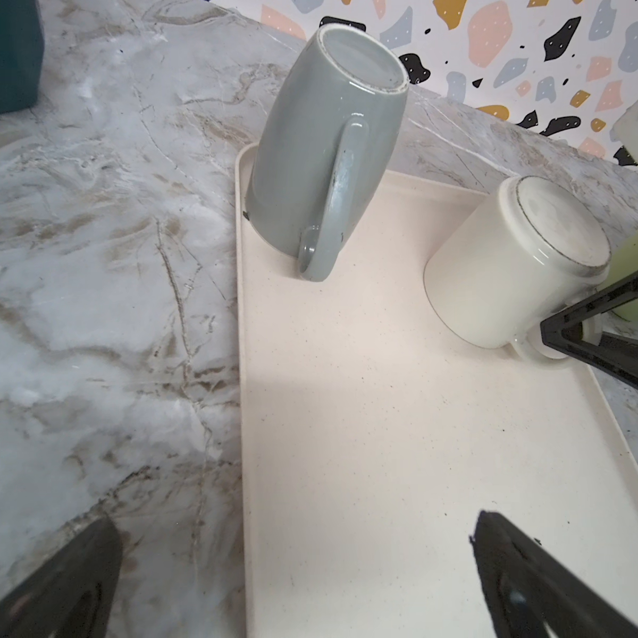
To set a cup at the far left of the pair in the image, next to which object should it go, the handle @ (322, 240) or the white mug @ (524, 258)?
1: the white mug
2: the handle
2
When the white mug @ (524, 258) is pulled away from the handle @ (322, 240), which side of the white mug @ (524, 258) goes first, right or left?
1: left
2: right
2
